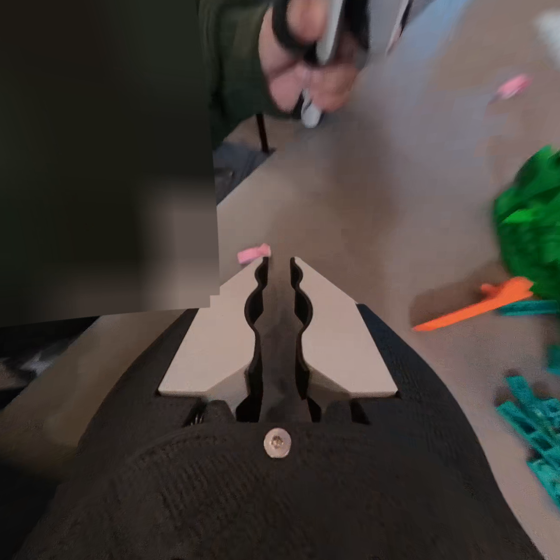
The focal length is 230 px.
### Give the depth of pixel [244, 255] relative to the camera.
approximately 0.18 meters

### pixel [119, 385] or pixel [504, 463] nearer to camera
pixel [119, 385]

### Pixel [41, 385] is how far from the camera?
approximately 0.16 meters

